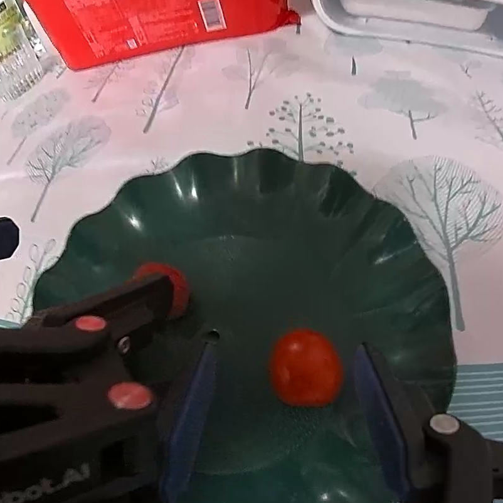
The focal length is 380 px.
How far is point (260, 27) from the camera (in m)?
0.369
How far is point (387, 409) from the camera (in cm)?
8.4
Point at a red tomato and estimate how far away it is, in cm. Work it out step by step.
Location: (305, 369)
Edge pixels: (306, 329), (306, 406)
Size in the image = 406 - 329 = 77 px
Actual size ≈ 3.5 cm
Distance from the camera = focal length × actual size / size in the image = 380 × 3.5 / 77 = 17.3 cm
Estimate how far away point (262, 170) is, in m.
0.238
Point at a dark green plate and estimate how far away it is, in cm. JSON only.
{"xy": [281, 244], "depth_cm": 22.4}
